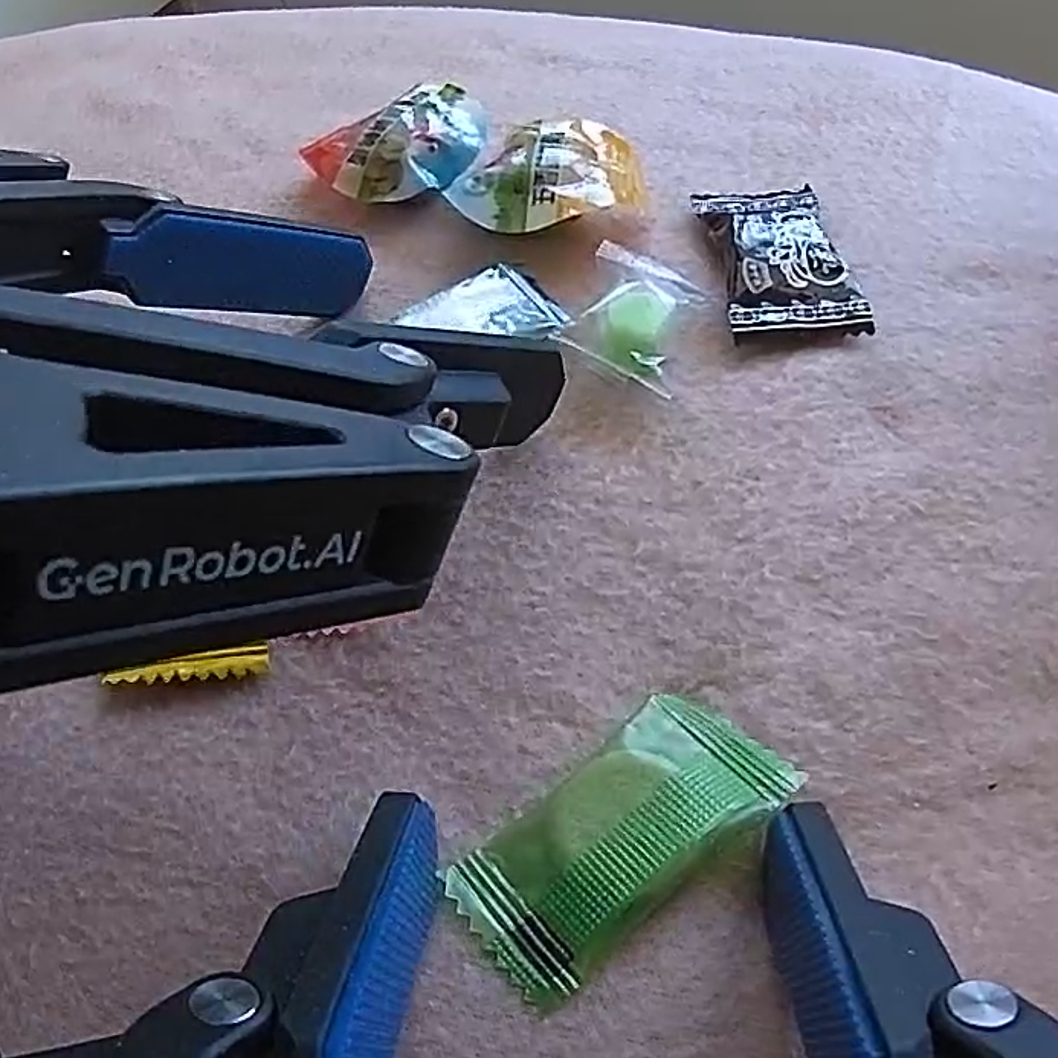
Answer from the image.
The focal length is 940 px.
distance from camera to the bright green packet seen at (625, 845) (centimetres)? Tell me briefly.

The depth of the bright green packet seen at (625, 845) is 11.9 cm.

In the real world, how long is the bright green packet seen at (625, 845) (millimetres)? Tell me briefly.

The estimated length of the bright green packet seen at (625, 845) is 47 mm.

